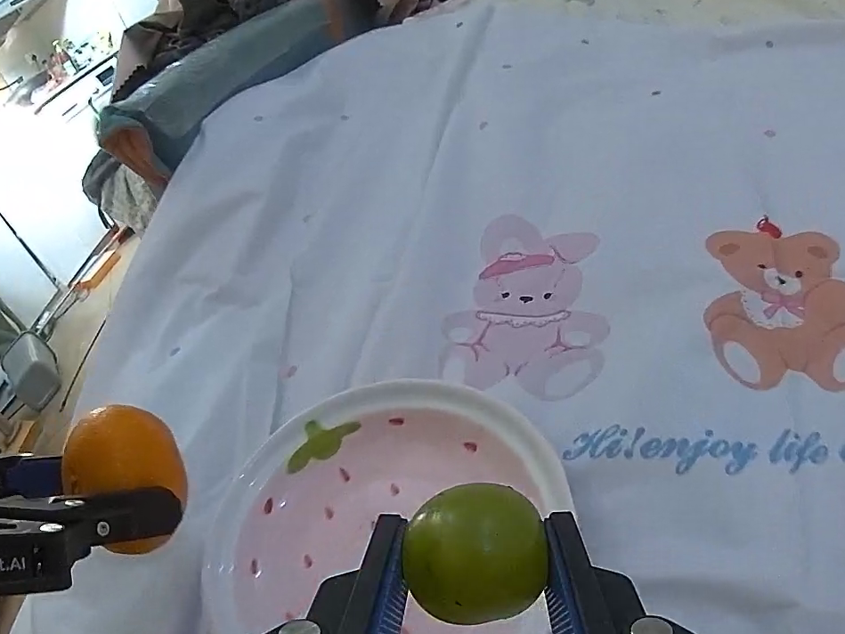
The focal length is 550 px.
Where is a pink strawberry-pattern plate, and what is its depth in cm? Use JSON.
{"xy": [371, 451], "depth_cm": 31.6}
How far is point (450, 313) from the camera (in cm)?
37.2
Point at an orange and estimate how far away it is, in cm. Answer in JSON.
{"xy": [119, 447], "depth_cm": 17.8}
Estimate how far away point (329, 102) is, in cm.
57.1
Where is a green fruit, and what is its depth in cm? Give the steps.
Position in the image: (475, 544)
Endpoints: (461, 485), (486, 622)
Span in the image = √((486 - 461)² + (622 - 485)²) = 139 px
Physical span ≈ 2.8 cm
Distance = focal length × physical span / span in the image = 550 × 2.8 / 139 = 11.1 cm
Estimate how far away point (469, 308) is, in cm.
37.0
